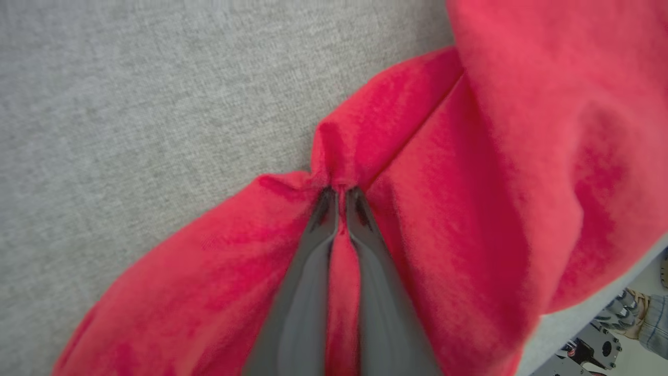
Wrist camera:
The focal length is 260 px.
* **z offset the spot at (296,18) from the spot at (93,332):** 22 mm
* **the spot at (202,242) or the spot at (426,48) farther away:** the spot at (426,48)
* **the spot at (63,100) camera distance:** 74 mm
* **the spot at (59,60) camera depth:** 75 mm
* **d(the spot at (83,116), the spot at (59,60)):** 20 mm
* **lens-to-spot at (83,116) distance:** 76 mm
* **3D distance between the spot at (296,18) and the spot at (426,48):** 53 mm
